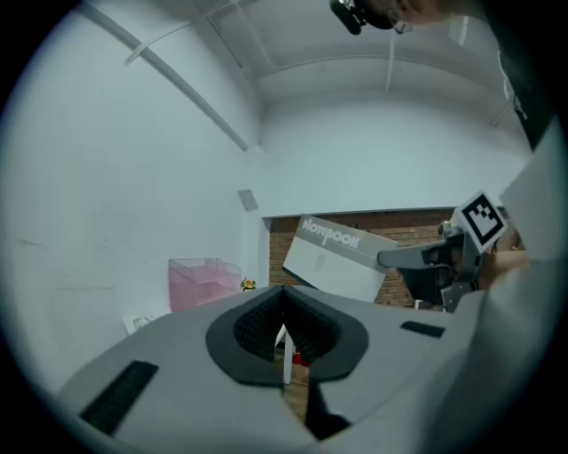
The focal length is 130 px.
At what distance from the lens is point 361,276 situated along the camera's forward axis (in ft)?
0.634

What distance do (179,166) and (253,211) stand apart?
2.339 ft

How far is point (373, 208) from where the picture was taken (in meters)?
0.933

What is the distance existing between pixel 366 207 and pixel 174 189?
130.8 cm

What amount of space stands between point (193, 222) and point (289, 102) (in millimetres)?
1789

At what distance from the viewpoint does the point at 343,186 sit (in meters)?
1.028

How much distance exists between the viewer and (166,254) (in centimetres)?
55.5

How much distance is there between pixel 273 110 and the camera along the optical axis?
1404 millimetres

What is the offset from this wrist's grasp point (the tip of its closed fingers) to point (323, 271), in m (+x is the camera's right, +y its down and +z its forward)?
(0.068, 0.034, 0.128)

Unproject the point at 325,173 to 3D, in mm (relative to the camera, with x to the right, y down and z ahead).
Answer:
(366, -453, 1092)

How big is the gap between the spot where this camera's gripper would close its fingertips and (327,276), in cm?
14.7

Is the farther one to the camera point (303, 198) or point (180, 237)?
point (303, 198)

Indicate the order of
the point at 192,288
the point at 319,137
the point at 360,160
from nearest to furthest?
the point at 192,288 < the point at 360,160 < the point at 319,137

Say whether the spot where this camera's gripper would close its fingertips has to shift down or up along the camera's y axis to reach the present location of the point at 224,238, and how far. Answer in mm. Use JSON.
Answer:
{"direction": "down", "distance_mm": 53}

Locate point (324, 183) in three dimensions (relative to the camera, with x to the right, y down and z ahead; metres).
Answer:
(0.350, -0.352, 1.083)

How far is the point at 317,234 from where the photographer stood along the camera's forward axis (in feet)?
0.871

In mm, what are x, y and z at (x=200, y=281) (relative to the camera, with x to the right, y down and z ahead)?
(-273, 186, 380)

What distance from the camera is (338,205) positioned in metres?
1.023

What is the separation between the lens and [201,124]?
720 mm

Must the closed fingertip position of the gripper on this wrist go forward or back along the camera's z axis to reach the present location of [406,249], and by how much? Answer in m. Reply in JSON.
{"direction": "forward", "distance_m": 0.035}

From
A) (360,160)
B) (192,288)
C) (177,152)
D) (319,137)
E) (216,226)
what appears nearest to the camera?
(192,288)

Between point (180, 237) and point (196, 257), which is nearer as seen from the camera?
point (180, 237)

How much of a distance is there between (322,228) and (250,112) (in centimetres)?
161.7

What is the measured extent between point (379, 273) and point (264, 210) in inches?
44.04

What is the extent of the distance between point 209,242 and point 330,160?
119.1 centimetres

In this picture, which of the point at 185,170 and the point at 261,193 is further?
the point at 261,193

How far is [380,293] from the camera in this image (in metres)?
0.935
